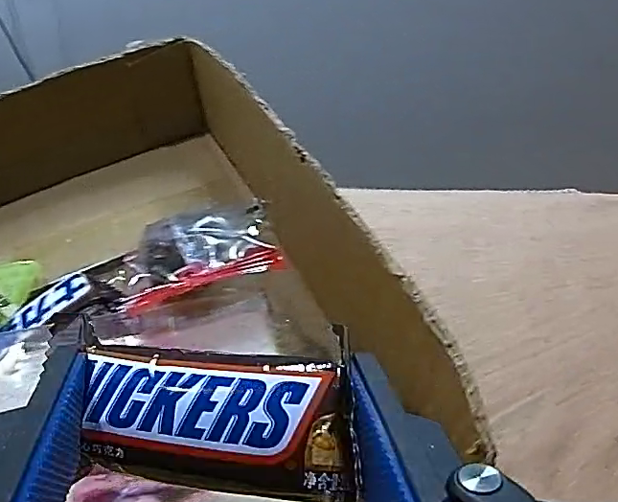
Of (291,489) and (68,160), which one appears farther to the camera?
(68,160)

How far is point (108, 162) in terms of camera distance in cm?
31.4

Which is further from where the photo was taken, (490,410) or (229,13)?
(229,13)

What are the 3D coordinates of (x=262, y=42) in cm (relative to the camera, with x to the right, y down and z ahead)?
(-5.0, -24.2, 65.7)

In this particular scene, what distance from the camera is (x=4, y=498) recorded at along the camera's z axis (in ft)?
0.22

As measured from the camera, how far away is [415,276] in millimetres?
258

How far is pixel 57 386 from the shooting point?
9.4 centimetres

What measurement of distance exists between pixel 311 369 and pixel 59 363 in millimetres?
47

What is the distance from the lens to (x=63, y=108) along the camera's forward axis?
11.22 inches

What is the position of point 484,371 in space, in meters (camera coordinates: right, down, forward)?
(0.070, 0.047, 0.223)

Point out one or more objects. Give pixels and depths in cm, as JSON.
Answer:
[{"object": "open cardboard box", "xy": [397, 279], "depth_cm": 17.7}]

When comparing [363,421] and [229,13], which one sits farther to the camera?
[229,13]

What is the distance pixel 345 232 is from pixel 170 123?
0.16 m

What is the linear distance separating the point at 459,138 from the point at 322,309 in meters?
0.55

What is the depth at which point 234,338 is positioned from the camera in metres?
0.19

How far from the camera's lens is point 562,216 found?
0.897 feet

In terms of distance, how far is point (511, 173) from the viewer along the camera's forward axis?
2.496ft

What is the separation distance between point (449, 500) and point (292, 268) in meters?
0.18
